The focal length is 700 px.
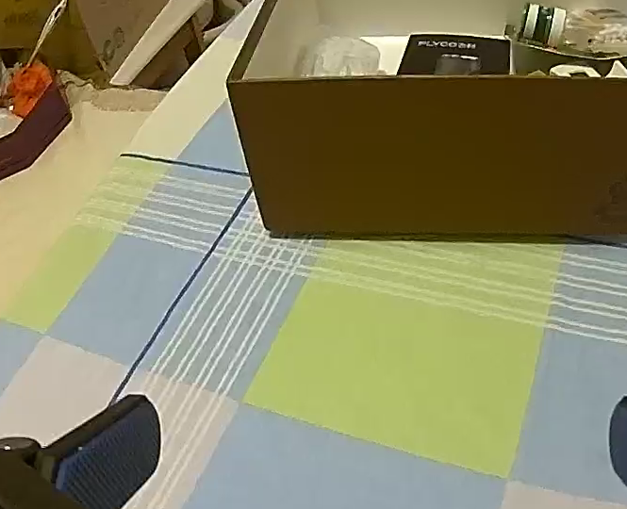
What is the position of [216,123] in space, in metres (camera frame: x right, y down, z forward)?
(-0.079, -0.105, 0.555)

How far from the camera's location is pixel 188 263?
0.455 m

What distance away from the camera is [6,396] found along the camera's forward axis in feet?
1.302

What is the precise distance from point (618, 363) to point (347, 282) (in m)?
0.166

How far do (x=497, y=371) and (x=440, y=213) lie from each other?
10.6 centimetres

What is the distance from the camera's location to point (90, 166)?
3.316 ft

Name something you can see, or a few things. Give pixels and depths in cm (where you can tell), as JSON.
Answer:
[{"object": "desk", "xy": [400, 369], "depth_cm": 37.6}, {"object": "green-capped bottle", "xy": [541, 20], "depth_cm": 49.1}, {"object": "brown box", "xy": [527, 156], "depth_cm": 37.5}, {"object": "black pack", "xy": [453, 57]}]

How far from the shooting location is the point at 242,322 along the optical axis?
41.5 centimetres

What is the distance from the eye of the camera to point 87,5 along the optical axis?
1167mm

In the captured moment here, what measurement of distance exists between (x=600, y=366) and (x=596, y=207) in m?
0.099

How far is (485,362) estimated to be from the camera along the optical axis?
14.50 inches

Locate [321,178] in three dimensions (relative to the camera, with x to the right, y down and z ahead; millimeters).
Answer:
(5, -45, 413)

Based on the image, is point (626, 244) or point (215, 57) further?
point (215, 57)

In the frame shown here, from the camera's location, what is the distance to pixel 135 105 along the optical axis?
1.098 m

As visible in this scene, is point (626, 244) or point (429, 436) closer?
point (429, 436)

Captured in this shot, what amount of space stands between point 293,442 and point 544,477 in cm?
12.7

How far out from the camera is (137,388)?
39.0 centimetres

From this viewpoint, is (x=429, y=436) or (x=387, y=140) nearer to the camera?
(x=429, y=436)
